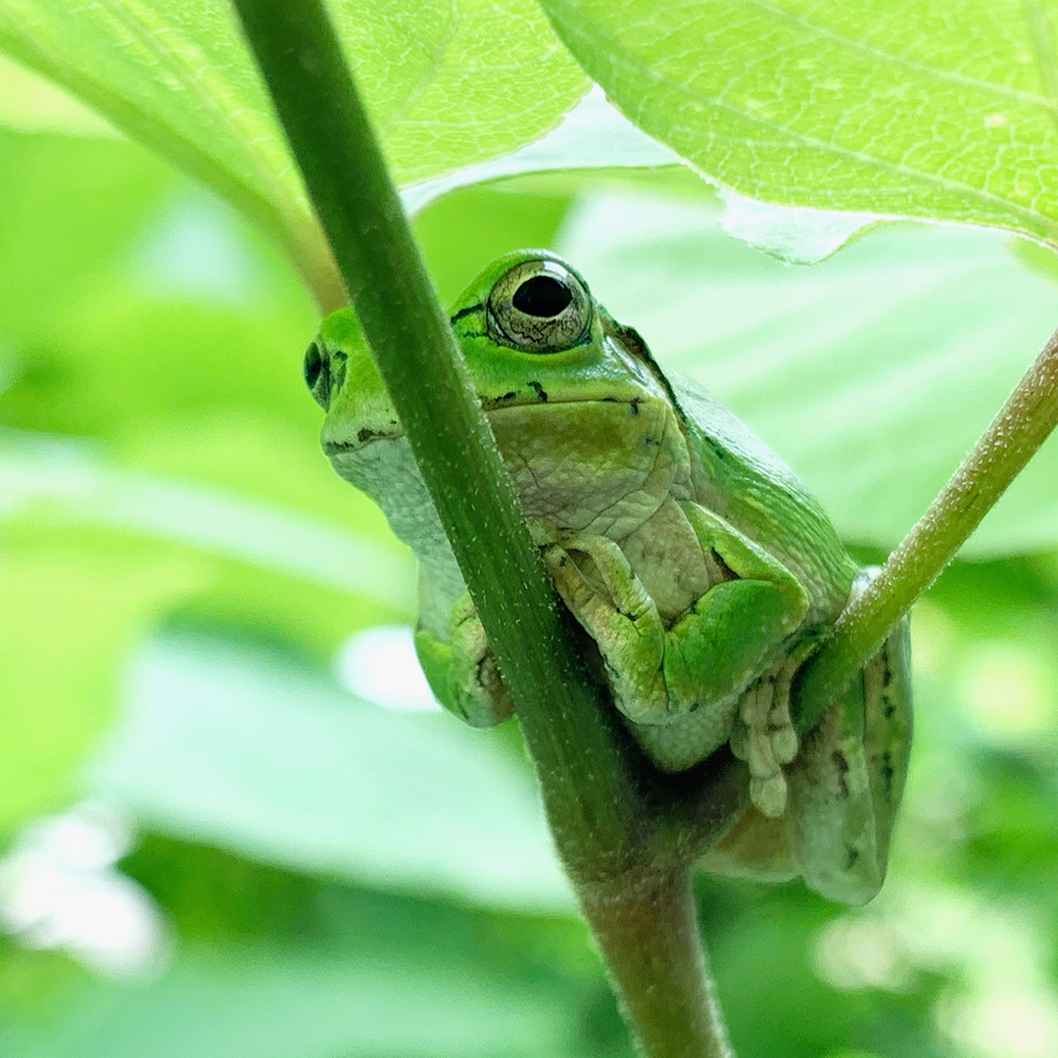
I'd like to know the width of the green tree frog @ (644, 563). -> Approximately 0.019 m.
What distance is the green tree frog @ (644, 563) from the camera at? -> Estimated at 0.095 m.
